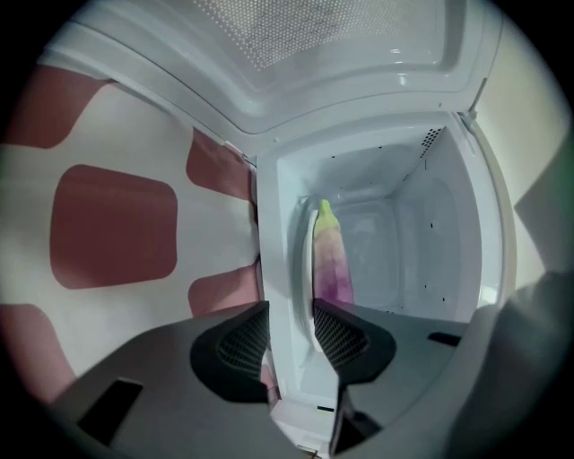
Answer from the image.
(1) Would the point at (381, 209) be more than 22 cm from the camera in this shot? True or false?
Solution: True.
